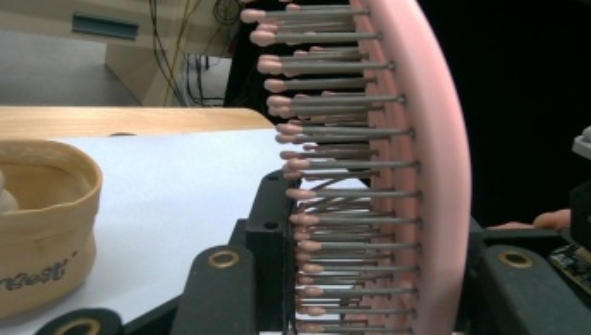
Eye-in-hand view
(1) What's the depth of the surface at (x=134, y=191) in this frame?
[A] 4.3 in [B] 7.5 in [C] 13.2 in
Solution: [C] 13.2 in
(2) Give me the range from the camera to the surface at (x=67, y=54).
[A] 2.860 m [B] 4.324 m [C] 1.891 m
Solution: [C] 1.891 m
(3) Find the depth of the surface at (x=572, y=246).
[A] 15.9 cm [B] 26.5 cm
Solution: [A] 15.9 cm
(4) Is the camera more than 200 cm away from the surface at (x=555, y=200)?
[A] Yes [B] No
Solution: [B] No
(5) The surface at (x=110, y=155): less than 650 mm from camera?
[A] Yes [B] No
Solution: [A] Yes
